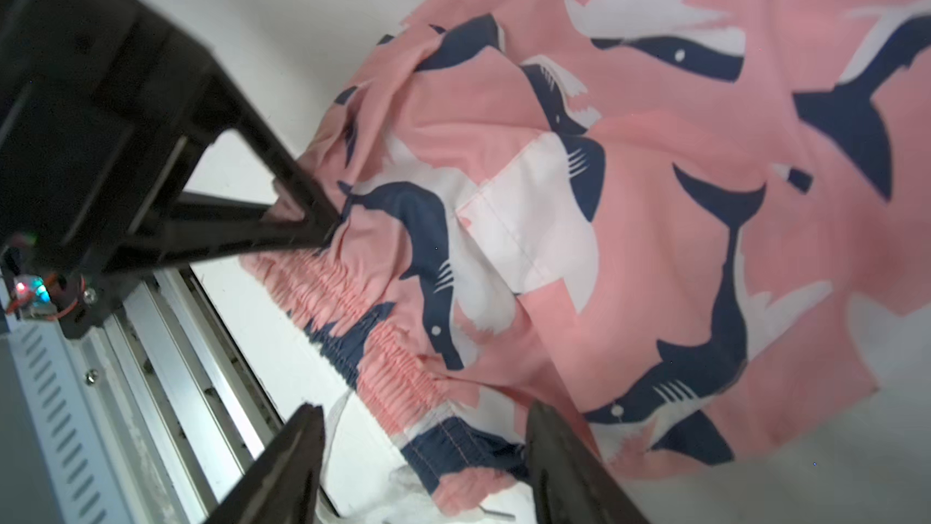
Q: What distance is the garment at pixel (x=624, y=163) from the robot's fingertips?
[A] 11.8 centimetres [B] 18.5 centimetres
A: [A] 11.8 centimetres
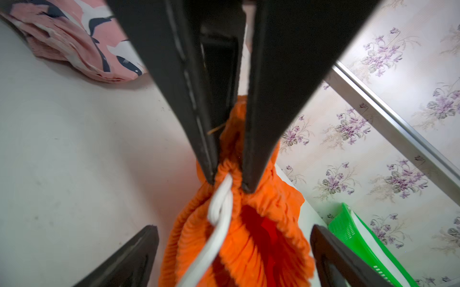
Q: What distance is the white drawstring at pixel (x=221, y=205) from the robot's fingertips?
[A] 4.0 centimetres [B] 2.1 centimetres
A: [A] 4.0 centimetres
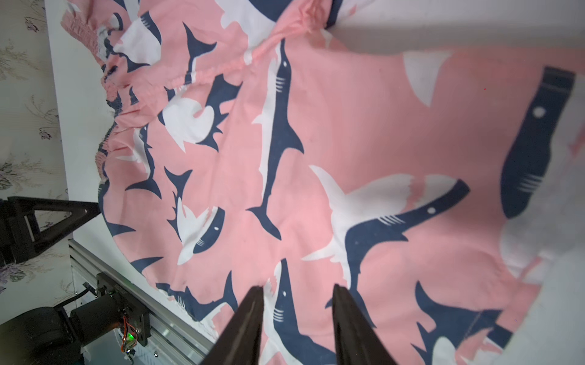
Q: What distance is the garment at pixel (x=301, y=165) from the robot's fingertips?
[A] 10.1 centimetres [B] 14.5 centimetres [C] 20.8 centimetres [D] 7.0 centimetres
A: [A] 10.1 centimetres
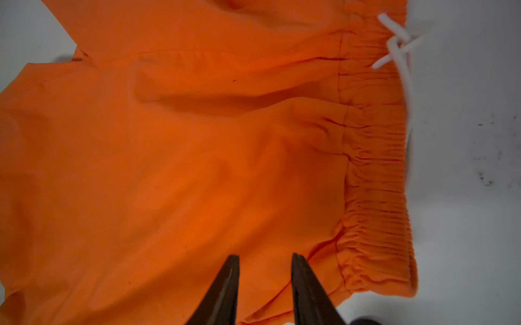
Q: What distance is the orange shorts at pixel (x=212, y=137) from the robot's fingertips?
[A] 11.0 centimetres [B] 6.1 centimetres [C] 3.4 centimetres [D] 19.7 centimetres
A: [A] 11.0 centimetres
